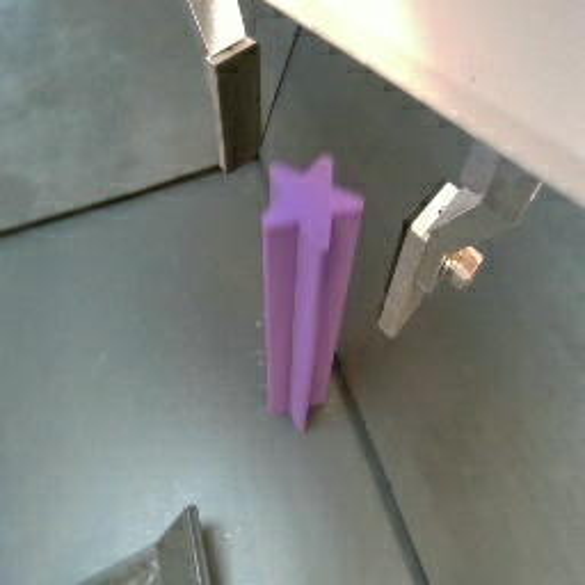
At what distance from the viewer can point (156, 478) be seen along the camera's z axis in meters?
0.244

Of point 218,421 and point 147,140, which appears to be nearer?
point 218,421

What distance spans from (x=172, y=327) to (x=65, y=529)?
0.126 m

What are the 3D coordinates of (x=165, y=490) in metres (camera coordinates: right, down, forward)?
(-0.081, 0.099, 0.241)

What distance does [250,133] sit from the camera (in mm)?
138

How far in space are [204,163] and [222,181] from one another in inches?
0.92

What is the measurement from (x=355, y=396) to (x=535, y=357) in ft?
0.371

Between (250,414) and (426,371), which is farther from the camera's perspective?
(250,414)

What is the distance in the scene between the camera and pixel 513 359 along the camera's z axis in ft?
0.660

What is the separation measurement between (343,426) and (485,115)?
8.73 inches

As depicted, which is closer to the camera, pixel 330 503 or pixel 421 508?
pixel 421 508

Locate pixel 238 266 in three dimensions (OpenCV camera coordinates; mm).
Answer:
(-43, -20, 328)

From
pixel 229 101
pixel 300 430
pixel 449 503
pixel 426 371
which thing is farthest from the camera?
pixel 300 430

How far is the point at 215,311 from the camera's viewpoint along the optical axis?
30.6 centimetres

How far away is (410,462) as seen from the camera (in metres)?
0.228

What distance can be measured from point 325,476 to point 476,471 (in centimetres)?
9.5

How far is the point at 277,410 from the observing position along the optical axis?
260 millimetres

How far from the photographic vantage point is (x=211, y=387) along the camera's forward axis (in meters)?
0.275

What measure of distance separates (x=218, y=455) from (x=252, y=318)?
8.9cm

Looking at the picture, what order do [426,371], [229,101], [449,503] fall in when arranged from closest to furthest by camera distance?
[229,101], [449,503], [426,371]

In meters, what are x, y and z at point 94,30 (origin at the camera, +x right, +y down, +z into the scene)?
(-0.177, -0.184, 0.328)

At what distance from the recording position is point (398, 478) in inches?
9.10

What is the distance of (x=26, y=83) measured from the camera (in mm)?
320
